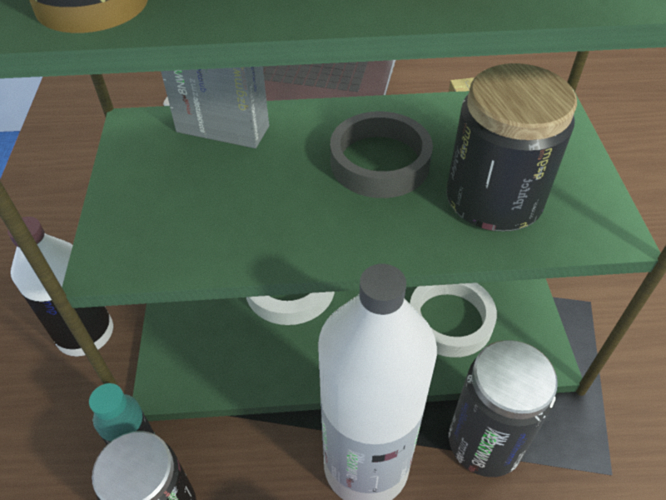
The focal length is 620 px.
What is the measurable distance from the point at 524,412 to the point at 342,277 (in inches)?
7.50

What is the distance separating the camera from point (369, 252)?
0.52 metres

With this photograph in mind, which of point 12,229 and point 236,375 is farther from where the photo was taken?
point 236,375

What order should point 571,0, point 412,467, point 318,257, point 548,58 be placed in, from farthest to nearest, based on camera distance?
point 548,58 > point 412,467 > point 318,257 > point 571,0

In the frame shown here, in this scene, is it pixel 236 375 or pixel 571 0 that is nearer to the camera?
pixel 571 0

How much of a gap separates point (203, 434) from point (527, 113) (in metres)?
0.46

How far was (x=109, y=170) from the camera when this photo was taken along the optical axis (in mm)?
586

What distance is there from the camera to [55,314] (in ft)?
2.16

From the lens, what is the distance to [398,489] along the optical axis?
60.6 cm

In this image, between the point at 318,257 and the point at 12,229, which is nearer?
the point at 12,229

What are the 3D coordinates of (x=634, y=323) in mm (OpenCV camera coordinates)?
(364, 89, 746)

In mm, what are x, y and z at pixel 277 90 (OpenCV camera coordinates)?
(-92, -266, 1031)

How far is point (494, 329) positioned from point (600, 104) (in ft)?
1.68

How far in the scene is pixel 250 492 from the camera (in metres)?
0.62

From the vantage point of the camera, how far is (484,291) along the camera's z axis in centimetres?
73.0

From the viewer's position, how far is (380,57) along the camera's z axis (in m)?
0.34

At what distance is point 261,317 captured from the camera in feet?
2.42

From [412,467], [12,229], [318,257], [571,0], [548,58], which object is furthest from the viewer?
[548,58]

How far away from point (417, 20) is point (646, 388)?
540mm

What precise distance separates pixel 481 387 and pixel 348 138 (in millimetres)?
260

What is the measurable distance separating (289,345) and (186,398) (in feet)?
0.42

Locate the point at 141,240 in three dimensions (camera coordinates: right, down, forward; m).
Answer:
(-0.164, -0.008, 0.530)

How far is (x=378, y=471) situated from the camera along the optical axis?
0.54m
